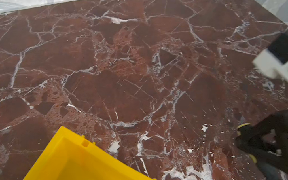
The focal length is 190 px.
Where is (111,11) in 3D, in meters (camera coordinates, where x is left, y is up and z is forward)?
(0.084, 0.182, 0.471)

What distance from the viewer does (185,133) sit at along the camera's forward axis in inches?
13.06

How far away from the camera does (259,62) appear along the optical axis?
0.273 meters

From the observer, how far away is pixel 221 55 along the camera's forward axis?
1.535 feet

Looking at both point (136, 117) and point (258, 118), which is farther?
point (258, 118)

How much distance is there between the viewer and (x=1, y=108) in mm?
267

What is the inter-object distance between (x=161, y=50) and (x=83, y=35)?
0.172 m

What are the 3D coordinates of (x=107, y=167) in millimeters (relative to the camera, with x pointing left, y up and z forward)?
(41, -79, 203)

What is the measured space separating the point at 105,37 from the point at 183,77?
180 millimetres

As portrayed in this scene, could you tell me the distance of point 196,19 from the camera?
0.528m

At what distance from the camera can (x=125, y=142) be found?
0.968 ft

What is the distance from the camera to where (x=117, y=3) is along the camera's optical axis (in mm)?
495

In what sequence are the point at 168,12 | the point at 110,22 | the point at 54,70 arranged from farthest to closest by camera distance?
the point at 168,12 → the point at 110,22 → the point at 54,70

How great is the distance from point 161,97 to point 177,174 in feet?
0.405

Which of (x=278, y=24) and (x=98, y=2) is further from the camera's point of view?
(x=278, y=24)

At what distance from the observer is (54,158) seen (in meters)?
0.197

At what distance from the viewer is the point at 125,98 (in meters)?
0.339

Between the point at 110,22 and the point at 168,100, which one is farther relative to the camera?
the point at 110,22

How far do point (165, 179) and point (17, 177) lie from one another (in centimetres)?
20.4

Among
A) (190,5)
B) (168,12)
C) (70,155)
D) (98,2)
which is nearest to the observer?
(70,155)

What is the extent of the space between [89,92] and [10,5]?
31.7cm

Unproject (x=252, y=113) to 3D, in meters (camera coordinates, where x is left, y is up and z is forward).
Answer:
(-0.186, -0.039, 0.393)

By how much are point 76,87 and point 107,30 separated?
0.165 meters
